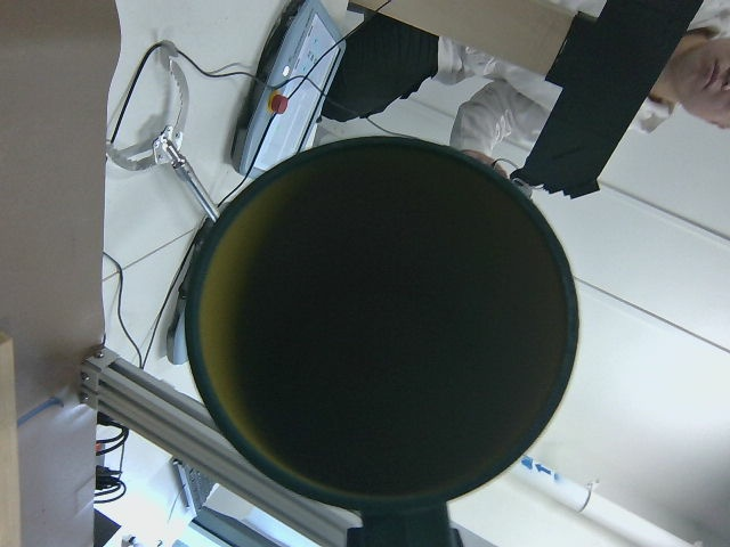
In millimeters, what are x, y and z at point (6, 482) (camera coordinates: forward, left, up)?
(509, 347, -199)

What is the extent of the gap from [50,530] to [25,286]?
402mm

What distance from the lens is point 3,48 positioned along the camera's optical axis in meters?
0.33

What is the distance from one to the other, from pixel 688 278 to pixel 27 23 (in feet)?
8.02

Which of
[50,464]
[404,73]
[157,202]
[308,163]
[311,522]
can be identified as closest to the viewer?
[308,163]

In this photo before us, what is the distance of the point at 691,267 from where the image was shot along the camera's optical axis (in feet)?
7.17

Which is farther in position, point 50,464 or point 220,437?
point 50,464

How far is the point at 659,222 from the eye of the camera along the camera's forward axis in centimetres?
216.4

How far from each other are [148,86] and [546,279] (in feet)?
2.01

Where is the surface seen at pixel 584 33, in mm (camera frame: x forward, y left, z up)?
(804, -333, 370)

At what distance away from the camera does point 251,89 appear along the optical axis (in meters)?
0.82

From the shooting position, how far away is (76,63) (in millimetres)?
380

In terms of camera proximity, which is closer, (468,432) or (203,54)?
(468,432)

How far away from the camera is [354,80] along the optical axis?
1.14 meters

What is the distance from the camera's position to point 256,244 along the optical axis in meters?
0.13

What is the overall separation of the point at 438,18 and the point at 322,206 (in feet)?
2.78

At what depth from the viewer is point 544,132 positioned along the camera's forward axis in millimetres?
899

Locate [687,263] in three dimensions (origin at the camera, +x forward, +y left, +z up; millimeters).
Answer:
(2188, -1329, 53)

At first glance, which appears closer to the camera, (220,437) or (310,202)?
(310,202)

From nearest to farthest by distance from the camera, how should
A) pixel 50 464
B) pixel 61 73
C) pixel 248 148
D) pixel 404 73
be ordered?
pixel 61 73 < pixel 50 464 < pixel 248 148 < pixel 404 73

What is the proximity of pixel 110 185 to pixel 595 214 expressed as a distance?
2.06 metres

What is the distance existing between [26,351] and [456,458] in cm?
46.9

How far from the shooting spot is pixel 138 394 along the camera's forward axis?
54.4 cm
